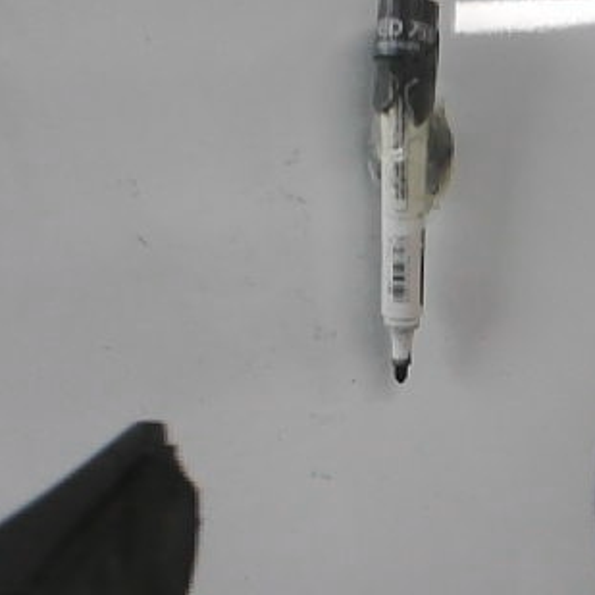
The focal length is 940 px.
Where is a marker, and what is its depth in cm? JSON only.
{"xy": [413, 145], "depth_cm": 30.5}
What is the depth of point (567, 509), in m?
0.36
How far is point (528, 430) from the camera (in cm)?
35.8
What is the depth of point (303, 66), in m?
0.33
